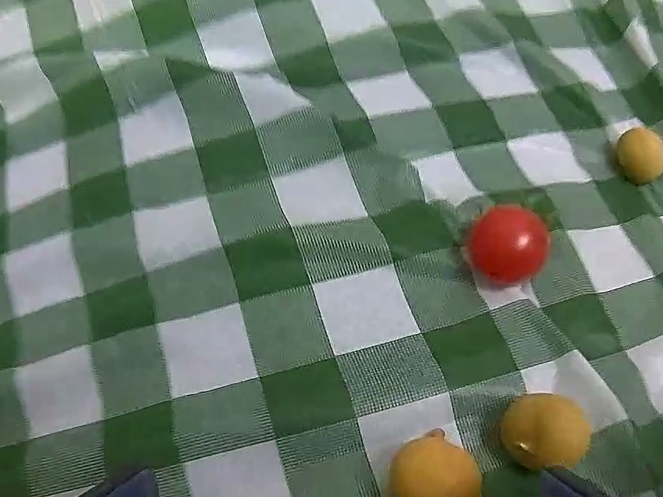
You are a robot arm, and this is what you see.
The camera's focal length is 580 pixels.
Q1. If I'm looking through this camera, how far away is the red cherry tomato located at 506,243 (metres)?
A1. 0.21 m or so.

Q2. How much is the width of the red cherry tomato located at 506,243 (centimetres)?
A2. About 3 cm, judging by the image.

